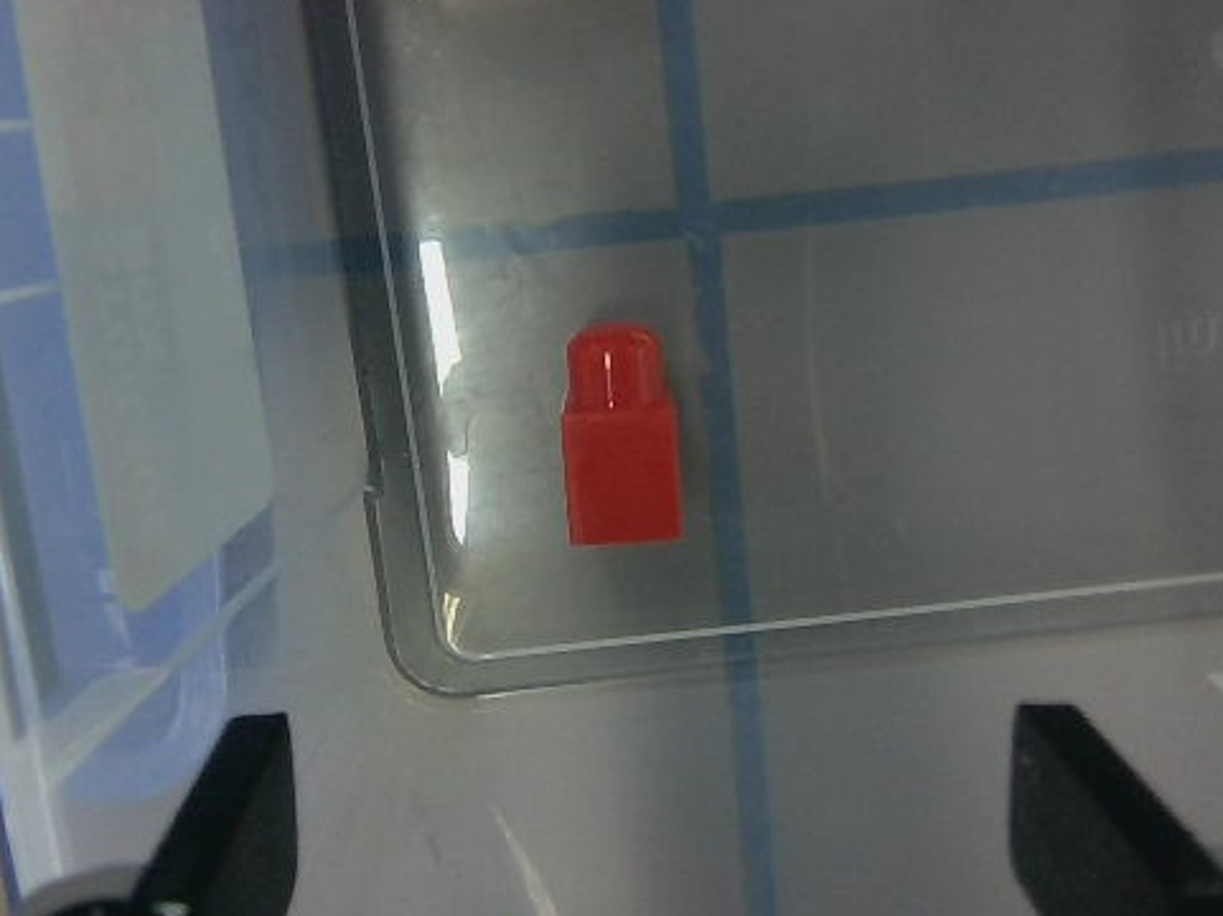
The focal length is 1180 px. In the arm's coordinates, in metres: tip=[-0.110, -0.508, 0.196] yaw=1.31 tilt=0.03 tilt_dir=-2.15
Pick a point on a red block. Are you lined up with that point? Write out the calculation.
Red block: at (624, 471)
Where the gripper would land: (621, 466)
Gap right in the image: about 0.000 m
Gap up in the image: about -0.001 m
Image right, in the arm's axes = (cos(yaw), sin(yaw)) = (cos(1.31), sin(1.31)) = (0.258, 0.966)
Image up, in the arm's axes = (-sin(yaw), cos(yaw)) = (-0.966, 0.258)
Move = gap right * image right + gap up * image up = 0.000 * (0.258, 0.966) + (-0.001) * (-0.966, 0.258) = (0.001, 0.000) m
New position = tip + move = (-0.110, -0.508) + (0.001, 0.000) = (-0.109, -0.508) m
Distance to move = sqrt(0.001^2 + 0.000^2) = 0.001 m
Lined up (within 0.02 m)? 0.001 < 0.02, so yes
